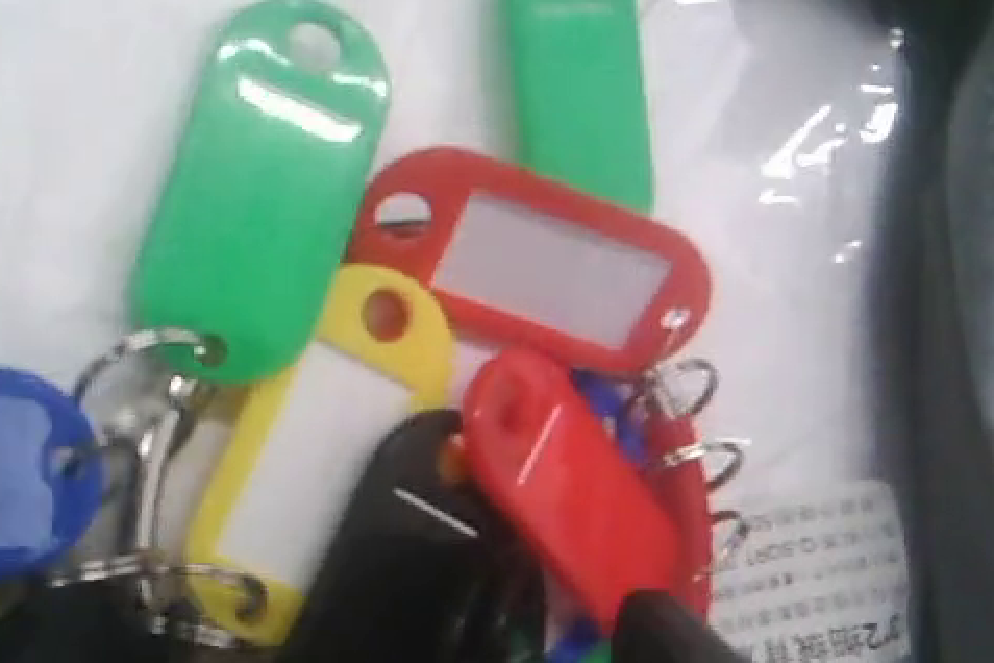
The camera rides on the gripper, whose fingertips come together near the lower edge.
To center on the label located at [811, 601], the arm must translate right.
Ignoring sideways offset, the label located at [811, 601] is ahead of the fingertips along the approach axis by 2.6 centimetres.
